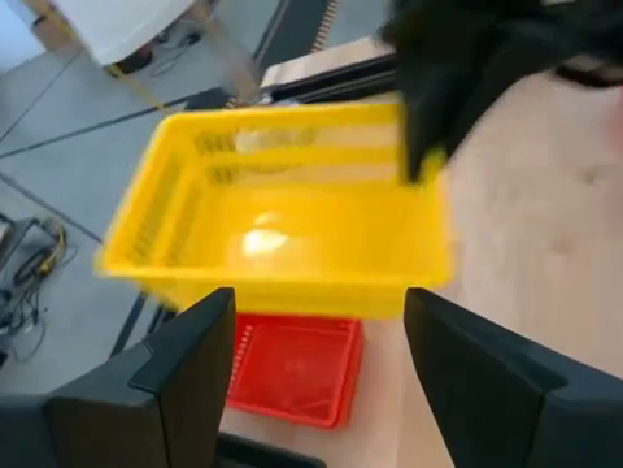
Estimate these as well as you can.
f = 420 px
Compare the point at x=404, y=237 with the point at x=175, y=72: which one is closer to the camera? Reply in plain English. Should be the point at x=404, y=237.
From where the camera sits, does the point at x=225, y=215 lie nearer than the point at x=288, y=297? Reply YES or NO. NO
Along the viewing direction, how far away is the point at x=441, y=293 in cm? Reply in plain English. 41.0cm, roughly.
